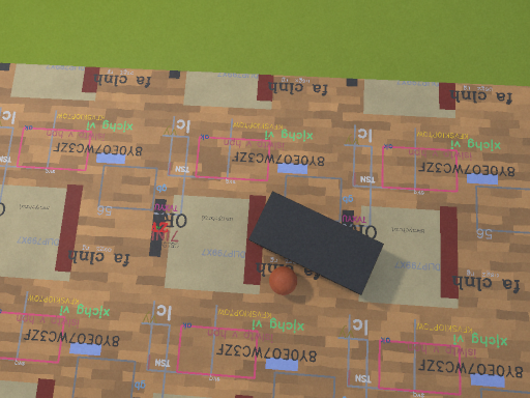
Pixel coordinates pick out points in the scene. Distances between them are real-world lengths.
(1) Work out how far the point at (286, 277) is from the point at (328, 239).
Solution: Roughly 0.08 metres
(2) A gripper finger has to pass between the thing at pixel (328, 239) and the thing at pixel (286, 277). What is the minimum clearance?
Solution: Roughly 0.01 metres
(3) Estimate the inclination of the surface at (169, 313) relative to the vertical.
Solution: Roughly 90°
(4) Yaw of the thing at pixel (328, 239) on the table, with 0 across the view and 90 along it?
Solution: Roughly 26°
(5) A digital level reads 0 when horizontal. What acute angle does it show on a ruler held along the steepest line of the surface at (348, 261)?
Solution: Roughly 0°
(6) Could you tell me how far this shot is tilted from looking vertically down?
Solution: Roughly 9°
